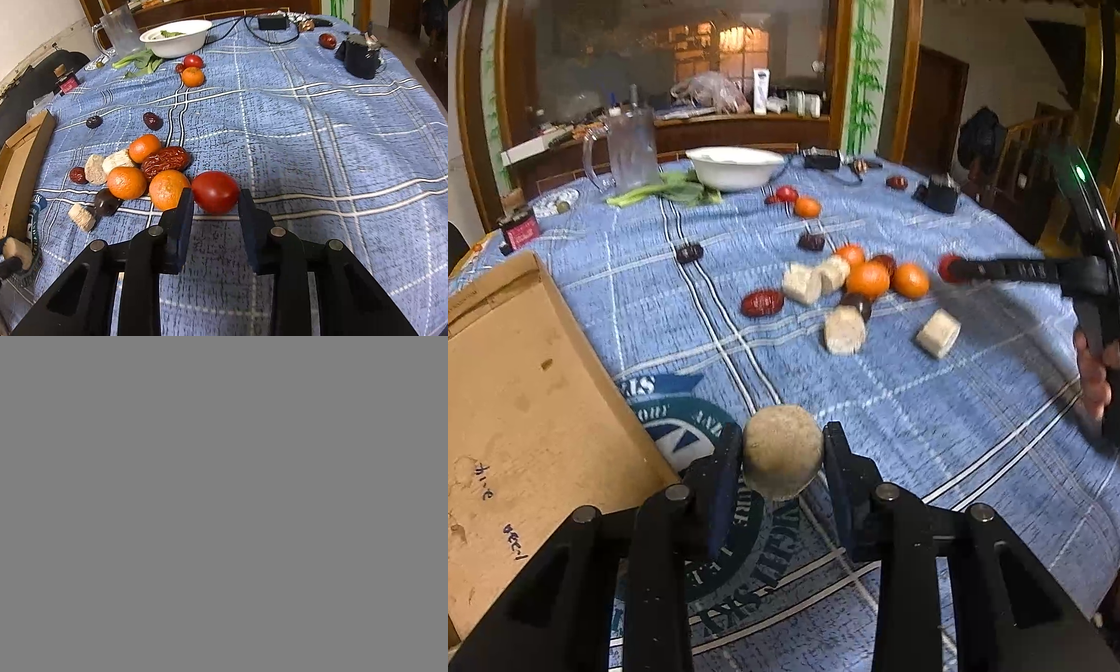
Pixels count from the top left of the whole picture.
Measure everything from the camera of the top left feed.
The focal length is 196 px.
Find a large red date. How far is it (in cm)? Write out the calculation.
Location: (166, 158)
Edges: (141, 169), (190, 153)
Span in the image = √((190 − 141)² + (169 − 153)²) = 52 px
Physical span ≈ 4.6 cm
Distance = focal length × physical span ÷ span in the image = 196 × 4.6 ÷ 52 = 17.3 cm
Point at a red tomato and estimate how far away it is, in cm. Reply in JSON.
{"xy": [215, 191], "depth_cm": 12.0}
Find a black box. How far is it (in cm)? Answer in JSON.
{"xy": [360, 58], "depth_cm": 20.0}
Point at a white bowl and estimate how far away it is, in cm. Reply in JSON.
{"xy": [178, 39], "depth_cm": 32.1}
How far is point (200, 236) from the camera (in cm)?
13.6
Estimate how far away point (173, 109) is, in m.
0.25
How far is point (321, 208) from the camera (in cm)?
12.4
